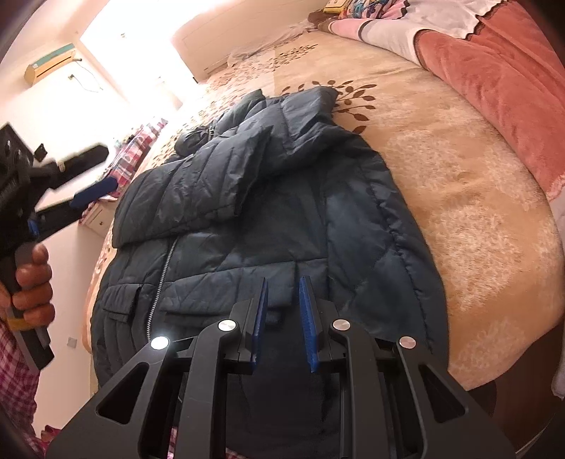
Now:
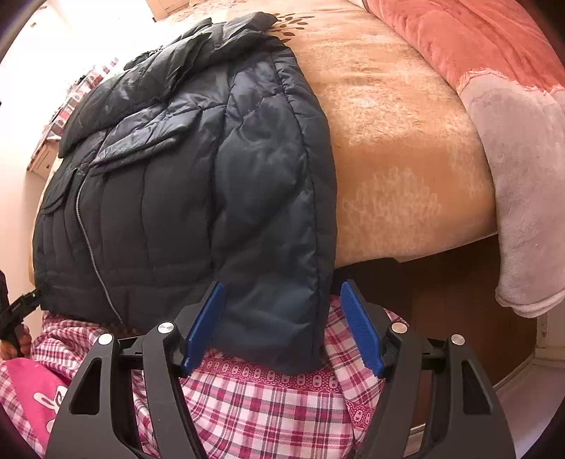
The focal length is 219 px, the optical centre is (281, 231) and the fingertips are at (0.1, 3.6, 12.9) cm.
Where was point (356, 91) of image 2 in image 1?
[460, 219]
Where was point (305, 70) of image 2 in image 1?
[401, 185]
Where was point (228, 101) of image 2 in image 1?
[328, 252]
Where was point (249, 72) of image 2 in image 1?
[342, 199]
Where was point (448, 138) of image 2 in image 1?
[541, 268]
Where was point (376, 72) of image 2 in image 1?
[471, 179]
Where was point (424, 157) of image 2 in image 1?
[520, 301]
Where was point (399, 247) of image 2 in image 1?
[484, 381]
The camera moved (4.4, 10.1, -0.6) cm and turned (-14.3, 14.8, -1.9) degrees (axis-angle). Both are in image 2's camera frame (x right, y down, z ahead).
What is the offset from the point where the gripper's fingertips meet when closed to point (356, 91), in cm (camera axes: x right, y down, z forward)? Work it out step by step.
In image 1: (460, 219)
Lens distortion: too large to triangulate
Estimated depth ≈ 18.7 cm
Right of the camera ≈ 7.9 cm
Down from the camera ≈ -14.8 cm
Offset = (right, down, depth) − fingertips = (7.9, -14.8, 18.7) − (0.1, 3.6, 12.9) = (7.8, -18.4, 5.8) cm
Is that point where the fingertips would close? no
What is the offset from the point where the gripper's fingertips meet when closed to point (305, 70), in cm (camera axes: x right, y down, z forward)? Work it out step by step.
In image 1: (401, 185)
Lens distortion: too large to triangulate
Estimated depth ≈ 21.1 cm
Right of the camera ≈ 3.0 cm
Down from the camera ≈ -19.5 cm
Offset = (right, down, depth) − fingertips = (3.0, -19.5, 21.1) − (0.1, 3.6, 12.9) = (2.9, -23.1, 8.2) cm
Is that point where the fingertips would close? no
